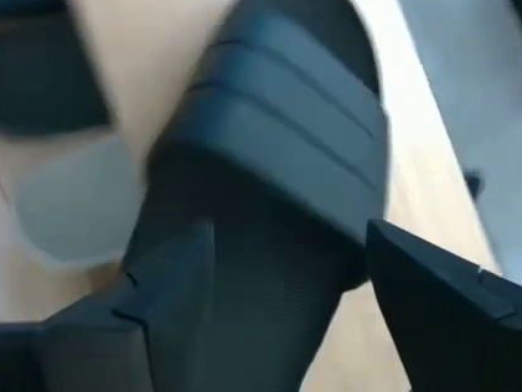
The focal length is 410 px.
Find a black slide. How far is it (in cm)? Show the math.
Position in the image: (31, 93)
Opposite edges: (15, 28), (42, 134)
Size in the image = sqrt((42 - 15)**2 + (134 - 28)**2) = 109 px
Actual size ~ 7.3 cm
Distance from the camera = focal length * actual size / size in the image = 410 * 7.3 / 109 = 27.5 cm
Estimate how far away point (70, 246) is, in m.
0.26
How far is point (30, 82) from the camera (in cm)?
26.7
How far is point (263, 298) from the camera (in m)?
0.15
